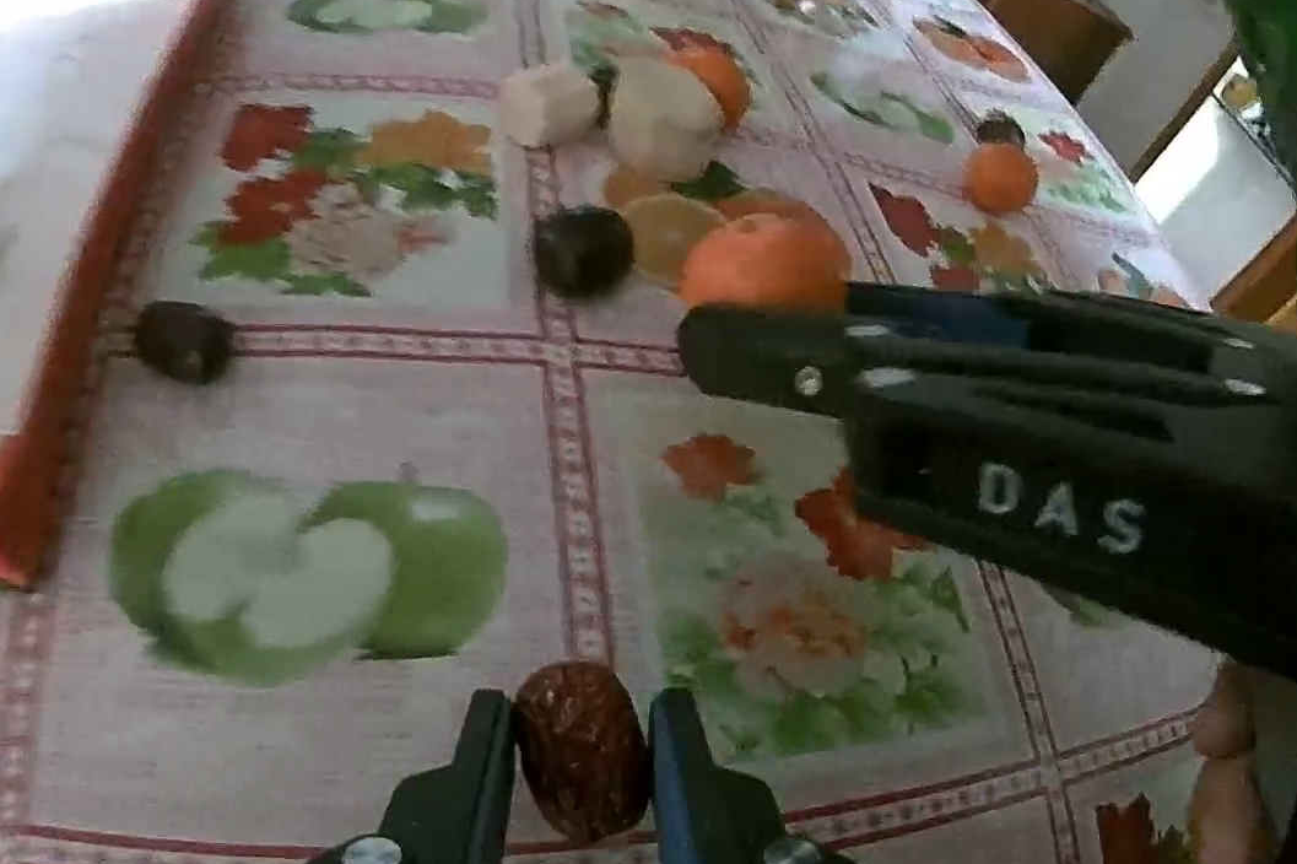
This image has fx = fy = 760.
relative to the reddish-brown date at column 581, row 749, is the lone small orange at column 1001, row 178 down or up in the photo Up.
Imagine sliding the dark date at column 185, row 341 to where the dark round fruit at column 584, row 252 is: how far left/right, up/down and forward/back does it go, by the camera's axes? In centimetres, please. Right 9.2 cm, up 2.9 cm, forward 3.4 cm.
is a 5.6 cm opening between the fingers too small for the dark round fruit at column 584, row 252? No.
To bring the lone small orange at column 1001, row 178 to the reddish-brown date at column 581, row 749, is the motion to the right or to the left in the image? Left.
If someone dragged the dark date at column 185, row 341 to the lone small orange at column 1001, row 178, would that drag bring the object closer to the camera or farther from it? Farther.
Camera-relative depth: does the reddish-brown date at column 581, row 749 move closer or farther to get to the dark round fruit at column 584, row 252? Farther.
